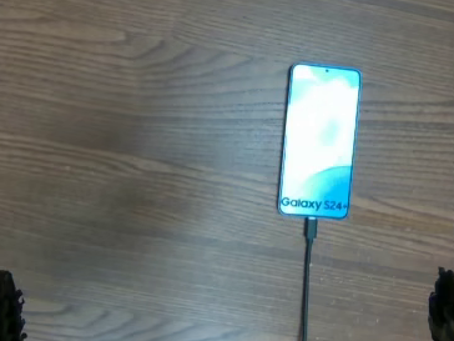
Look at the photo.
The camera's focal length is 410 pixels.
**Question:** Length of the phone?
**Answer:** approximately 15.5cm

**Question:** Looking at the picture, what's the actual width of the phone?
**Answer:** approximately 7.4cm

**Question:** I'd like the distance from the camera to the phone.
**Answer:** approximately 42.1cm

